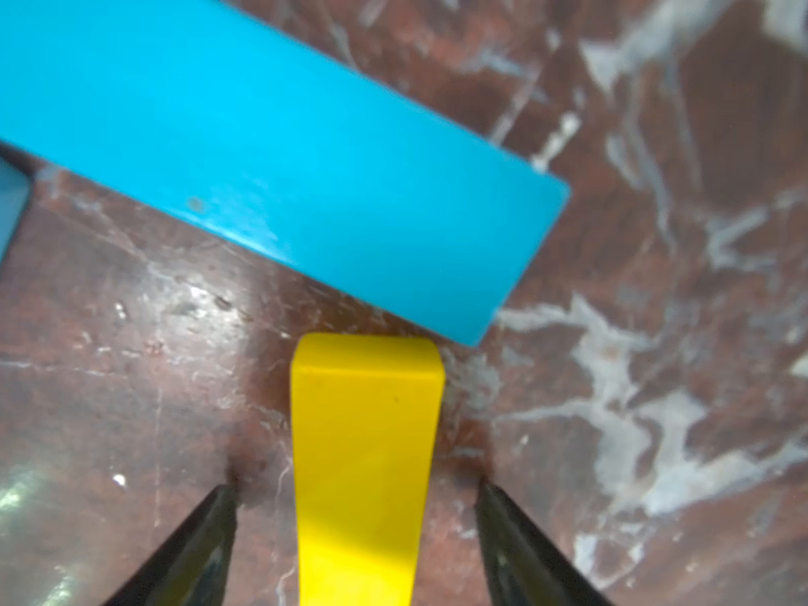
If I want the fingers aimed exactly at the yellow leg at (365, 447), how do I shift them without going forward? I need it in cm.
0.2cm to the right; 3.1cm up
